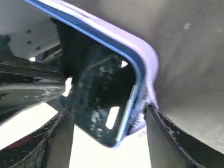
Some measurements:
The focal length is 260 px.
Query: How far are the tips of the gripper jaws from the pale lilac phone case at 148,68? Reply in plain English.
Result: The gap from the gripper tips to the pale lilac phone case at 148,68 is around 3.7 centimeters.
